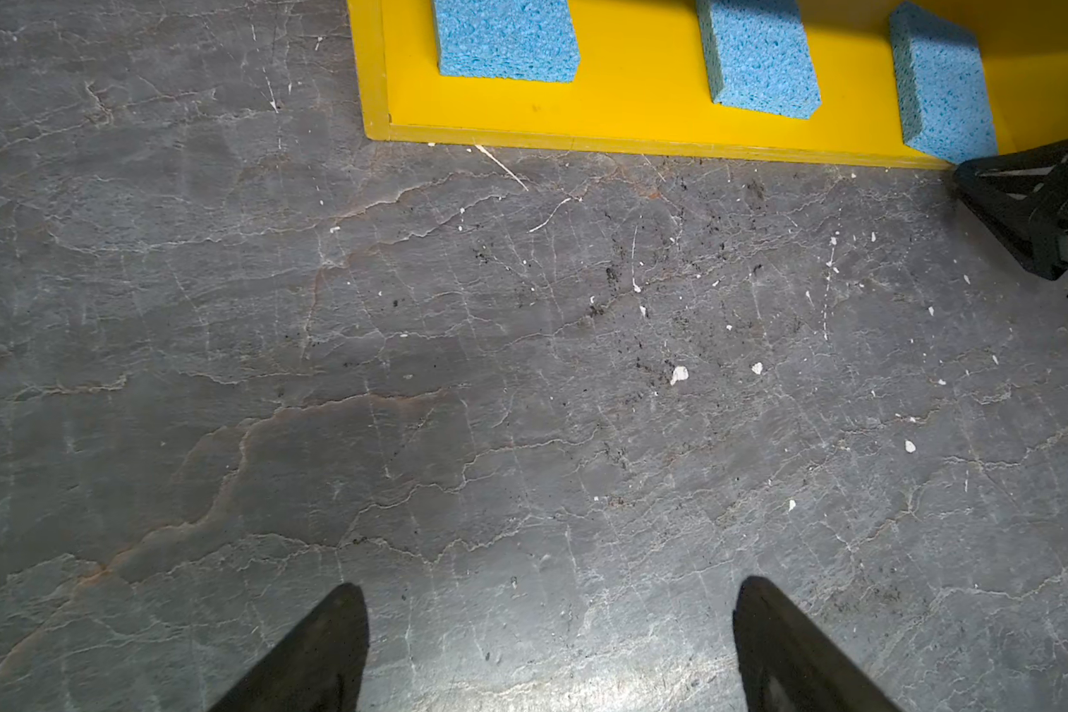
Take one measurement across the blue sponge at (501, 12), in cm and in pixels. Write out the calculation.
Actual size ≈ 7.4 cm
Endpoints: (434, 12), (568, 12)
Apparent size = 568 - 434 = 134 px
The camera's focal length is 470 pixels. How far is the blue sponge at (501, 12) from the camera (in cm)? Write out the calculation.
Depth = focal length * actual size / apparent size = 470 * 7.4 / 134 = 26.0 cm
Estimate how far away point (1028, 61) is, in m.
0.368
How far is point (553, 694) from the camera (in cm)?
20.4
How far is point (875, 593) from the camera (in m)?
0.257
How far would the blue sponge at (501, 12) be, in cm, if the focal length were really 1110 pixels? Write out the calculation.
Depth = focal length * actual size / apparent size = 1110 * 7.4 / 134 = 61.3 cm
